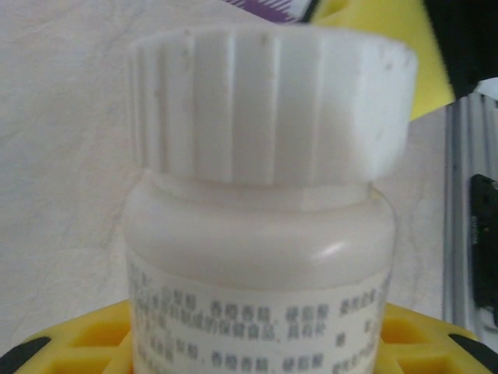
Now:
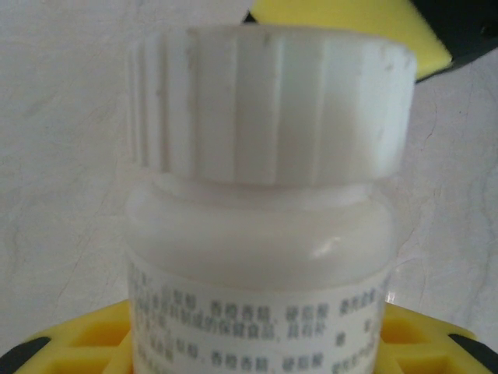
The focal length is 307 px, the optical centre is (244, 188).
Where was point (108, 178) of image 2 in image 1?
[70, 213]
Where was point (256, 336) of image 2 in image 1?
moved
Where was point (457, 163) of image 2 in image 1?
[391, 197]
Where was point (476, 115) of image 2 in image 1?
[405, 156]
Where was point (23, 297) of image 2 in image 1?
out of view
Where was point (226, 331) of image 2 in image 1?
moved
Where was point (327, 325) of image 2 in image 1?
moved
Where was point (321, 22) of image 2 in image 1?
hidden
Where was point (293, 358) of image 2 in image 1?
moved
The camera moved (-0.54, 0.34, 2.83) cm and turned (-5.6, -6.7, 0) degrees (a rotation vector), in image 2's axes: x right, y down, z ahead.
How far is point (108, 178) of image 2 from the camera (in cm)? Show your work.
In image 1: (70, 213)
Lens distortion: small
With the camera's turn undone = (70, 213) rotated by (5.6, 6.7, 0) degrees = (115, 182)
Parallax in x = 115 - 108 = 7 px, too small to triangulate
Depth by eye ≈ 29.5 cm
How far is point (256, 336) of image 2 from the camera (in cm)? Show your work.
In image 1: it moved, so can't triangulate
Depth by eye ≈ 4.8 cm
